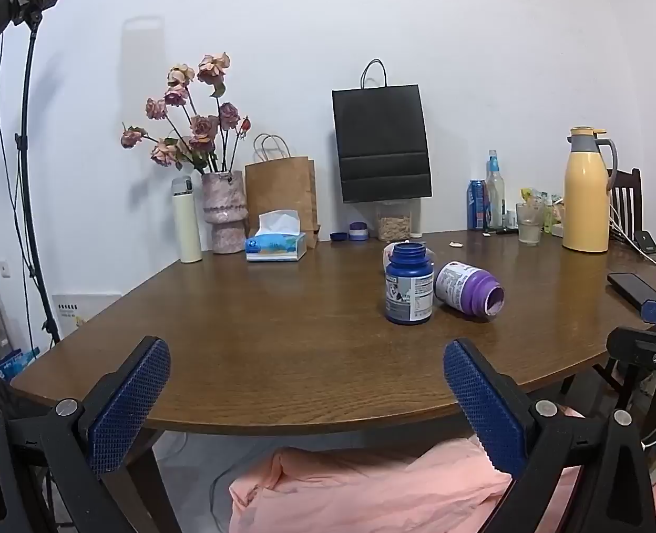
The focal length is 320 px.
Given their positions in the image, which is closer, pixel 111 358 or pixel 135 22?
pixel 111 358

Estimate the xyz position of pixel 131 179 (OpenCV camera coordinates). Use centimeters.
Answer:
(-66.9, -29.0, 93.1)

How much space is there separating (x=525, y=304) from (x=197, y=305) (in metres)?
0.526

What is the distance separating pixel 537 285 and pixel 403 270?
0.284 m

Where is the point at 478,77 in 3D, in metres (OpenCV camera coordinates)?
(0.526, -0.630, 0.879)

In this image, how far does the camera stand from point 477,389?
85 millimetres

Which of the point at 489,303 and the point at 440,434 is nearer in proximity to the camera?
the point at 440,434

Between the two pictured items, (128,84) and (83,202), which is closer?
(128,84)

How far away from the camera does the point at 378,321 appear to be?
42.5 cm

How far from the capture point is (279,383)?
30.3cm

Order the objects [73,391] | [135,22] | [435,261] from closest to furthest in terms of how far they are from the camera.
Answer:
[73,391] → [435,261] → [135,22]

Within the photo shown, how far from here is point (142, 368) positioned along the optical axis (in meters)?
0.083

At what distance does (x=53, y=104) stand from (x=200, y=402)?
53.48 inches

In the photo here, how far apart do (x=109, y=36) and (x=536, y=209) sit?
5.080ft

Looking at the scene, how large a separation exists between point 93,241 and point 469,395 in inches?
50.65

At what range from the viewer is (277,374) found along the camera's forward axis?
0.319 m

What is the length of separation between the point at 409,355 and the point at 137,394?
0.996 ft

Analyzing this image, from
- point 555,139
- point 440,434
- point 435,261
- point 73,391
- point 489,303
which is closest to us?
point 73,391

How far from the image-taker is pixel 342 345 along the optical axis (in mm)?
371

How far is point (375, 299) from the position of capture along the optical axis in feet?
1.661

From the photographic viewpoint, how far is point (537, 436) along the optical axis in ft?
0.191

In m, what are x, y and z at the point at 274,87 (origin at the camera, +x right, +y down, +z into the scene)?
(-0.158, -0.549, 0.878)

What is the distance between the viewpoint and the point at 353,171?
853 mm
